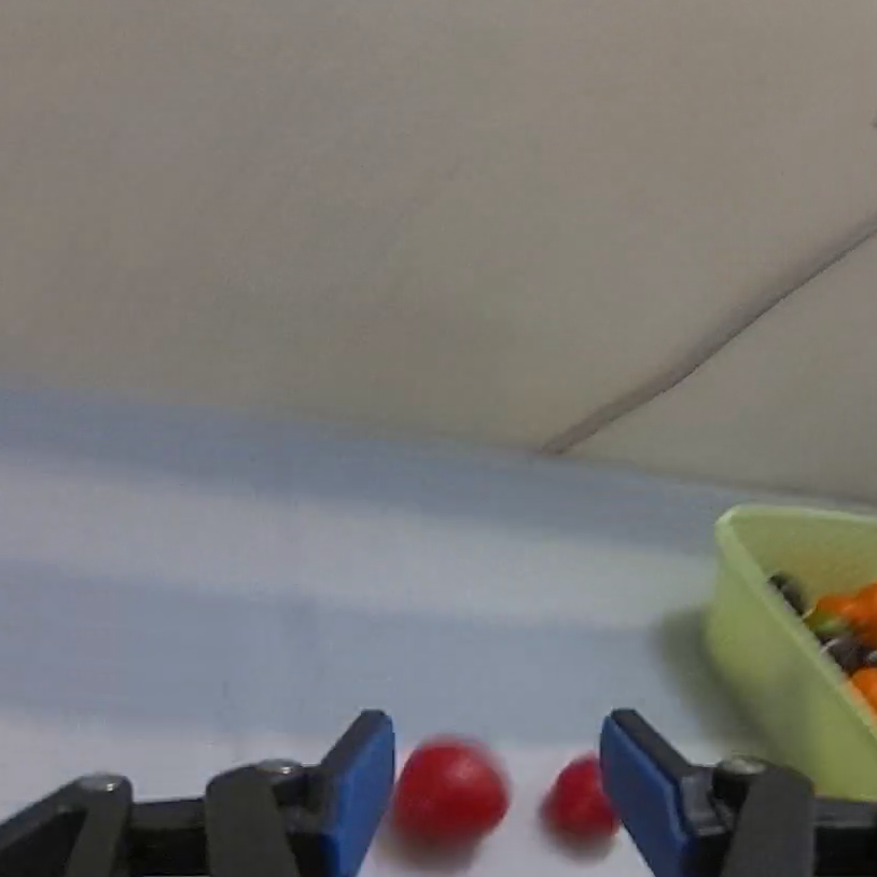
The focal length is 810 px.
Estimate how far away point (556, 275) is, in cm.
35.5
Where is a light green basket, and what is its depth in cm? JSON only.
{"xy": [792, 688], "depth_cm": 27.8}
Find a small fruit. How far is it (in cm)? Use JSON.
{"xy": [450, 791], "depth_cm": 19.5}
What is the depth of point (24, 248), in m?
0.255
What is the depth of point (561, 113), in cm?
29.8
